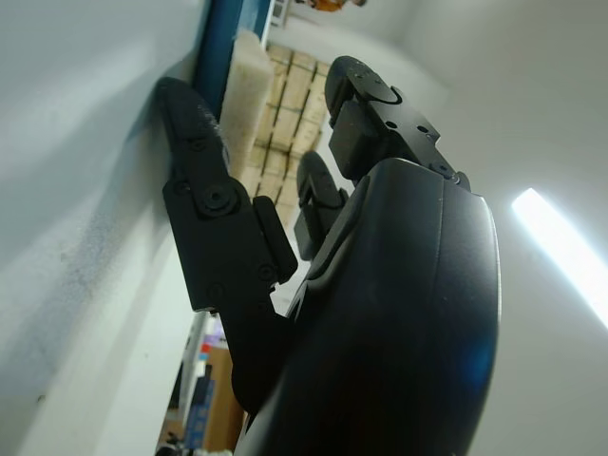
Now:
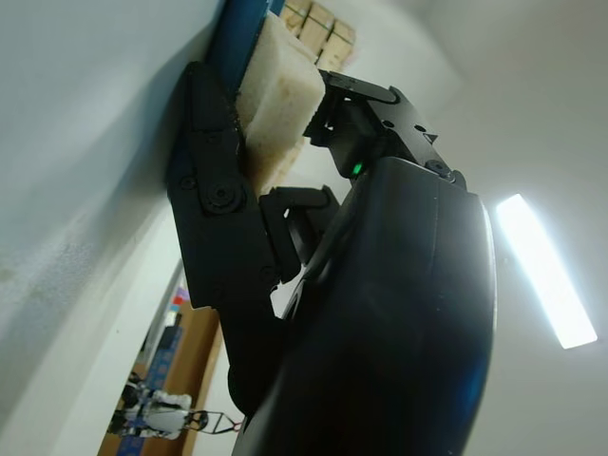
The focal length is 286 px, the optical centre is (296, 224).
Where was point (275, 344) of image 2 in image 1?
on the gripper
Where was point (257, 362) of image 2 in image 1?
on the gripper
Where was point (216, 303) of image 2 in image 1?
on the gripper
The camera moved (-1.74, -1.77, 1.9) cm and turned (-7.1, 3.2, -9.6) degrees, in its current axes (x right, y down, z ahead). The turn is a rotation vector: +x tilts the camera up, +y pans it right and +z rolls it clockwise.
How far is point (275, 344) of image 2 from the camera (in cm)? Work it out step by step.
Same point in image 1: it moves with the camera, so can't triangulate
Depth by eye ≈ 6.9 cm
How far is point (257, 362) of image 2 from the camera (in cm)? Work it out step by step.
Same point in image 1: it moves with the camera, so can't triangulate
Depth by eye ≈ 6.8 cm
